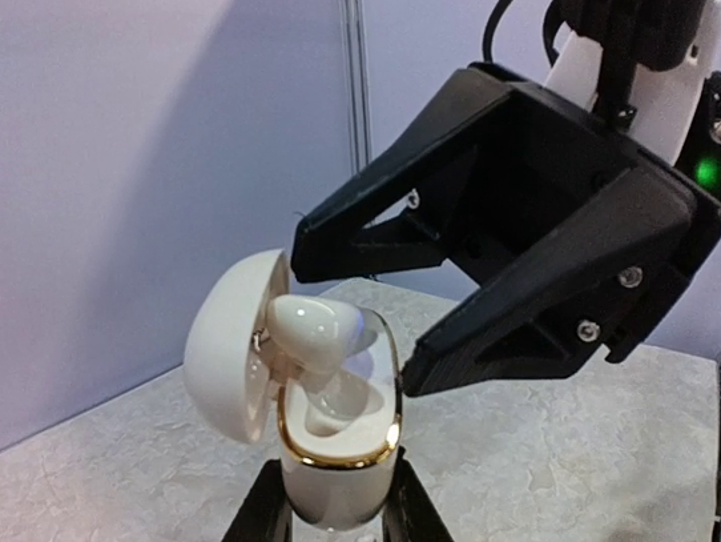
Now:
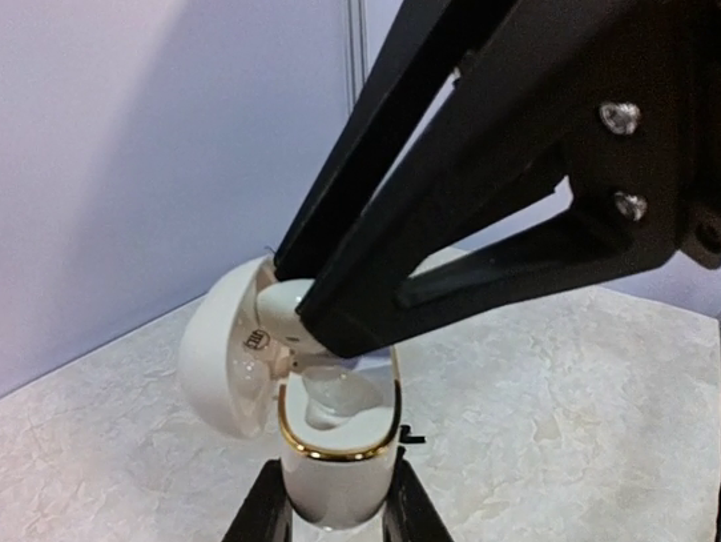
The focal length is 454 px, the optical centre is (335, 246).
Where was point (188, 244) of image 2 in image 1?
[196, 301]
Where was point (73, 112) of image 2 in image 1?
[85, 174]
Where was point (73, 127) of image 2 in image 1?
[86, 189]
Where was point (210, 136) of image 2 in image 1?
[217, 196]
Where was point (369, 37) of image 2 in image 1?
[370, 95]
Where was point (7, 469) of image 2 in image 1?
[22, 514]
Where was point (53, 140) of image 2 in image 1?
[67, 201]
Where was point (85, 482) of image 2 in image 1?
[98, 529]
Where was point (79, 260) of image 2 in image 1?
[91, 316]
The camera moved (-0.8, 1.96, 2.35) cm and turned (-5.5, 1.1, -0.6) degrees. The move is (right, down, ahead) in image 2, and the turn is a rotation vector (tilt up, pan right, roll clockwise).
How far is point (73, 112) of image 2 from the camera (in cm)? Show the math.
Match in image 1: (85, 174)
Lens distortion: too large to triangulate
Depth ≈ 47.6 cm
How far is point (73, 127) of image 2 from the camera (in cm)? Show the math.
Match in image 1: (86, 189)
Lens distortion: too large to triangulate
Depth ≈ 48.0 cm
